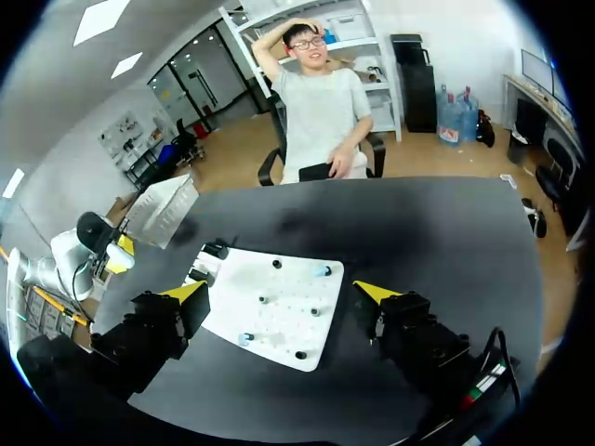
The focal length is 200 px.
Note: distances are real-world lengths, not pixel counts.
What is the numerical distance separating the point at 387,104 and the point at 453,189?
5.780 ft

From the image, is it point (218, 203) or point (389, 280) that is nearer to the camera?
point (389, 280)

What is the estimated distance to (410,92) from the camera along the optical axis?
1274mm

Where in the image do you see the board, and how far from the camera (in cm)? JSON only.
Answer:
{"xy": [280, 317], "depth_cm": 24.6}

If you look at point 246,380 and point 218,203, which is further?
point 218,203

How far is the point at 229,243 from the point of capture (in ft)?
1.284

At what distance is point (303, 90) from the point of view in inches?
31.01

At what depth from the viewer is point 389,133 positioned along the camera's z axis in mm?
1711

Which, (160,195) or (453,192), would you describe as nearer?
(453,192)

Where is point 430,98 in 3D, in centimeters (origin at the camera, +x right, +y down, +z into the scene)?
(133.0, -109.9, 119.5)

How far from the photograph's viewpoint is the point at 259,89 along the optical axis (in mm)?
3304

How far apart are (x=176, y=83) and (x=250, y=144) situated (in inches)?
128.36

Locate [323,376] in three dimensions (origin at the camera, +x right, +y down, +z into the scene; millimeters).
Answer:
(44, 194, 176)

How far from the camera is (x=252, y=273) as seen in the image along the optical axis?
0.313 m

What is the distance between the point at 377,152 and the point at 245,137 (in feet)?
9.018

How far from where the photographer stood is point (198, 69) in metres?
3.191

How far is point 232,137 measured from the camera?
132.25 inches

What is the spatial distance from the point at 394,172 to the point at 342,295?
143.3cm
